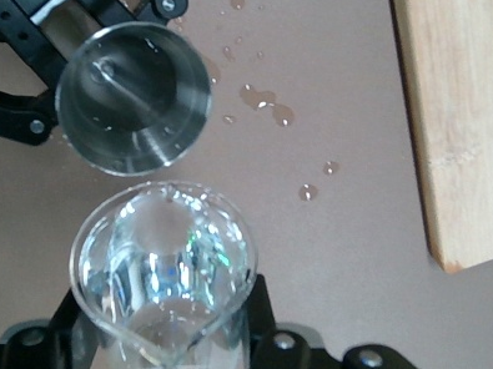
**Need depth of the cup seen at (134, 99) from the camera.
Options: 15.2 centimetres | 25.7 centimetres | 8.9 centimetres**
15.2 centimetres

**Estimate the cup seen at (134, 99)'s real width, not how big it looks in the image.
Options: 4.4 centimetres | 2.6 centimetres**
4.4 centimetres

